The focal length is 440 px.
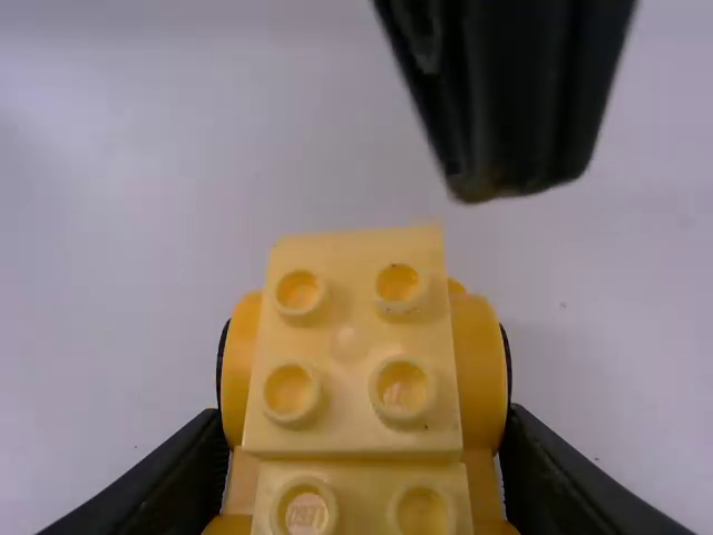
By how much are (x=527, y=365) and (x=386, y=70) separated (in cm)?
14.2

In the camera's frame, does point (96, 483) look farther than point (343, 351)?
Yes

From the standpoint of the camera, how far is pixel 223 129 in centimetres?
17.1

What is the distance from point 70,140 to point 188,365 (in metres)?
0.114

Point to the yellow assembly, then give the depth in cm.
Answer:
(348, 346), 7.3 cm

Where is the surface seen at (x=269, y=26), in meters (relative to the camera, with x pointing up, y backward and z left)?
(0.123, -0.217, 0.044)

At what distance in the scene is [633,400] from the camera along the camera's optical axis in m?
0.109

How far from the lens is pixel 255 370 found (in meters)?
0.074

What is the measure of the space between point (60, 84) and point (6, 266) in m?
0.101

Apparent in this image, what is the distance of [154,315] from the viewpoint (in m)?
0.124

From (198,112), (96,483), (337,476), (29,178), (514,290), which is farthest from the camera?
(198,112)

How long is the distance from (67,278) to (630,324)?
0.543 feet

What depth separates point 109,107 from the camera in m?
0.180

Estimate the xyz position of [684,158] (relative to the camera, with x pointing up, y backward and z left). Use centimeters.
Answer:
(4.2, -15.9, -12.0)

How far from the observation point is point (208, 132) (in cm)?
17.0

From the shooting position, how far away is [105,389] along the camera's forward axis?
112mm

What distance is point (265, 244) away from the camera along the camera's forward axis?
0.453 feet

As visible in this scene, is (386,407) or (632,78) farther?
(632,78)
